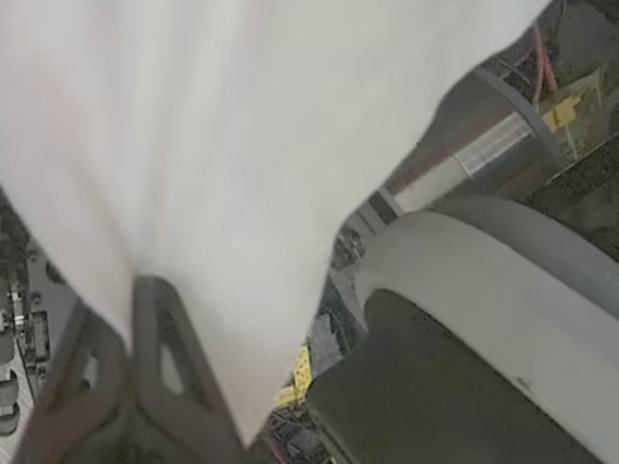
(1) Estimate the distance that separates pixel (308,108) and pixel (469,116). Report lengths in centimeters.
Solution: 33.5 cm
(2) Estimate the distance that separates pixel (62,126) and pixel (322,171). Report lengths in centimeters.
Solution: 3.8 cm
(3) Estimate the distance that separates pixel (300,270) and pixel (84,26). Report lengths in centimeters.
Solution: 4.6 cm
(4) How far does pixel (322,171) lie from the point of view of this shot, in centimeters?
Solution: 10.8 cm
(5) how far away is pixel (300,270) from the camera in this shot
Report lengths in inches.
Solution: 4.2 in
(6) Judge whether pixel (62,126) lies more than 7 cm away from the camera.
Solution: Yes
